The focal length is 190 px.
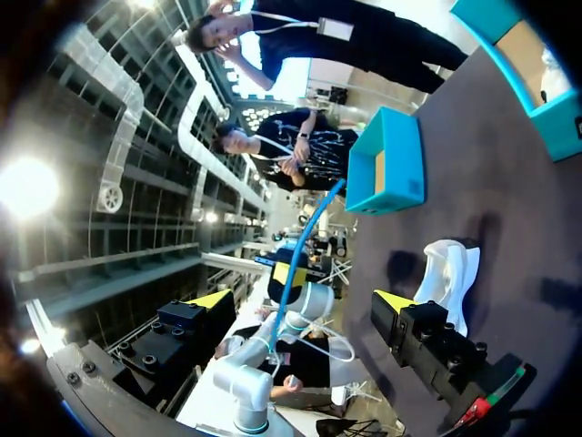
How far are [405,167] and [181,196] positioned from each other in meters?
6.050

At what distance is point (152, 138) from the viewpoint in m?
2.968

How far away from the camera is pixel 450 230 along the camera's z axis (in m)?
0.357

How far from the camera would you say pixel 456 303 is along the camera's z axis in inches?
9.82

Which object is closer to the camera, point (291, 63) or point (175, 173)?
point (291, 63)

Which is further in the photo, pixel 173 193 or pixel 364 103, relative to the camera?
pixel 173 193

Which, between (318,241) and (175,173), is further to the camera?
(175,173)

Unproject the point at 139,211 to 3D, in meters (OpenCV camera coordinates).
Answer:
(-3.943, -0.293, 3.340)

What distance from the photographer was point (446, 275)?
0.313 m

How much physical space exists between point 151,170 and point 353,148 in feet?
15.552

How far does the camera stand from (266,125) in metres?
1.039

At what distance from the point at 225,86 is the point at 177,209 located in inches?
169.36

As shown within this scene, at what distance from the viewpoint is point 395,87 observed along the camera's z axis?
1.992 metres

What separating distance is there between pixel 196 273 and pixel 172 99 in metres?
5.484

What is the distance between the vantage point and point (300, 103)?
5.940 m

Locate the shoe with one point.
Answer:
(450,274)

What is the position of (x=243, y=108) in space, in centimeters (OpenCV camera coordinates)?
(-227.6, -431.9, 601.3)

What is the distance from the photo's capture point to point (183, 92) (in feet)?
10.444
